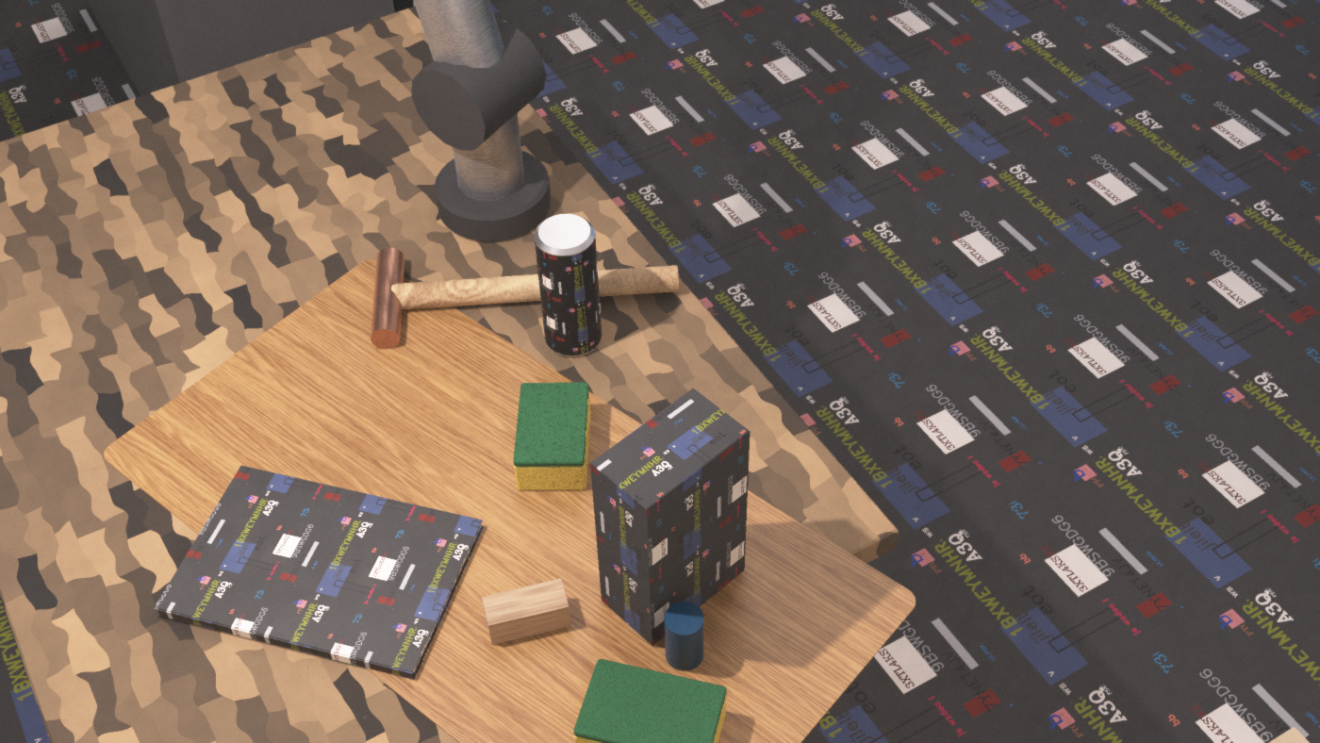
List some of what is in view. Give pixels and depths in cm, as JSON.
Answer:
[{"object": "sponge", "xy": [552, 437], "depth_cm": 126.8}, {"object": "cylinder", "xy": [684, 635], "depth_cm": 112.1}]

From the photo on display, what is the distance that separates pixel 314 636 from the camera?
1.172 m

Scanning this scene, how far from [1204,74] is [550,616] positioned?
6.385 feet

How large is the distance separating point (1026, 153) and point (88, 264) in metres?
1.581

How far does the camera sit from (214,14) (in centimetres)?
208.3

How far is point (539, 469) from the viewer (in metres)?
1.256

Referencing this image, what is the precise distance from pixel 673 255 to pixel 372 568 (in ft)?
3.997

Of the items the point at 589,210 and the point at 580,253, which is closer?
the point at 580,253

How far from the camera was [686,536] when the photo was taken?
3.647ft

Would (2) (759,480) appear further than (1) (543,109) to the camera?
No

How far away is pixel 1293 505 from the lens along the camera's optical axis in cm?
200.4

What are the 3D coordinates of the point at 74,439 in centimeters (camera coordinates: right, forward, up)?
(-51.6, 132.9, -6.0)

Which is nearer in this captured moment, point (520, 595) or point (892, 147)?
point (520, 595)

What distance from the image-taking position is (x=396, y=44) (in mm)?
1725

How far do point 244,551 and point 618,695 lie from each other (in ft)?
1.134

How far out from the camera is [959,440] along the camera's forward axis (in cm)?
209.1

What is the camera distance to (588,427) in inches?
51.63

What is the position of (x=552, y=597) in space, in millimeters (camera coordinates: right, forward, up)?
(-84, 1173, -176)
